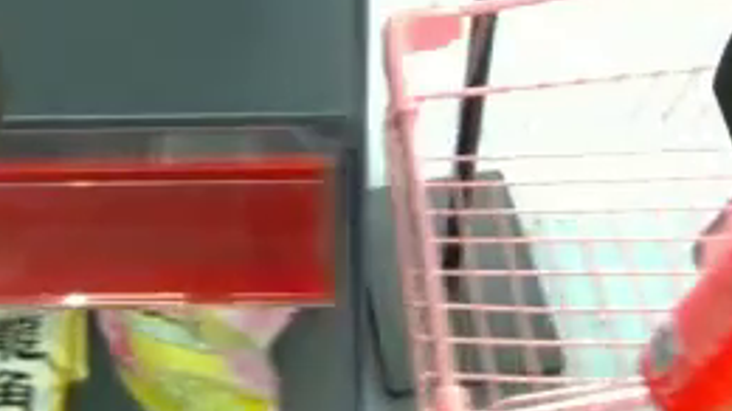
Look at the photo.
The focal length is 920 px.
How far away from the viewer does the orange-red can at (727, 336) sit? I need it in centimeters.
That's 45.3 centimeters.
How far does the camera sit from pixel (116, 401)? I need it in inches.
About 23.4 inches.
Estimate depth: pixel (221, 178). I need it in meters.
0.199 meters.
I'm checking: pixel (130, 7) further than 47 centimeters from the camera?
No.
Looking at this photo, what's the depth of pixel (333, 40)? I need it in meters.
0.212 meters or so.
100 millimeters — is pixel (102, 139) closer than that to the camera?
No.
